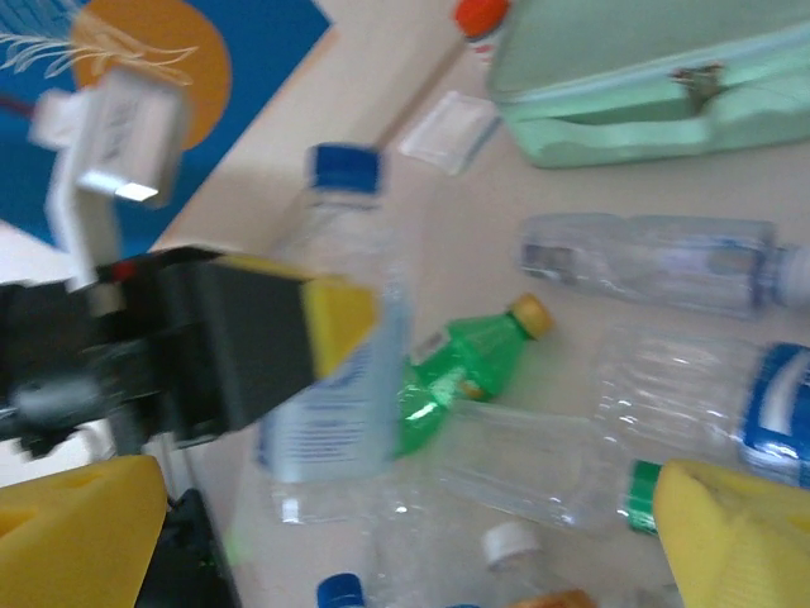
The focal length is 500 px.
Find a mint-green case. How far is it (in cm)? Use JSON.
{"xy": [600, 81], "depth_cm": 33.1}
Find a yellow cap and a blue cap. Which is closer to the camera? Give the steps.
Yellow cap: pixel (535, 319), depth ≈ 32.8 cm
Blue cap: pixel (342, 165), depth ≈ 20.4 cm
Compare the depths: 20.4 < 32.8
Answer: blue cap
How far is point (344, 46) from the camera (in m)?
0.62
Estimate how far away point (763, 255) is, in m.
0.25
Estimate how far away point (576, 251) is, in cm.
32.1
